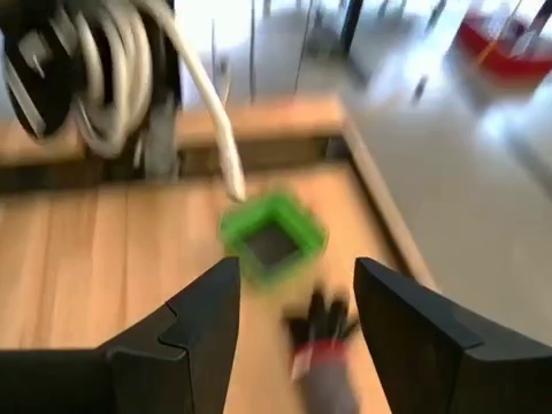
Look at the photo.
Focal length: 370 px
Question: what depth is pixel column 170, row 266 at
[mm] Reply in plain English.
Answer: Pixel column 170, row 266 sits 497 mm from the camera.

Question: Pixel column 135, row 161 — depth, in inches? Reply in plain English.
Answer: The depth of pixel column 135, row 161 is 22.1 in.

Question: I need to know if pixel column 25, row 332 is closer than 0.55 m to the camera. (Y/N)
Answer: Y

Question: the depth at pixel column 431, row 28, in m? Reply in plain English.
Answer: Looking through the camera, pixel column 431, row 28 is about 2.787 m away.

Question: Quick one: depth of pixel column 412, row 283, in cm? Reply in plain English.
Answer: Pixel column 412, row 283 sits 8.7 cm from the camera.

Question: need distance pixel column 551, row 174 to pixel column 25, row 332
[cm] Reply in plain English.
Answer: The Euclidean distance from pixel column 551, row 174 to pixel column 25, row 332 measures 227.7 cm.

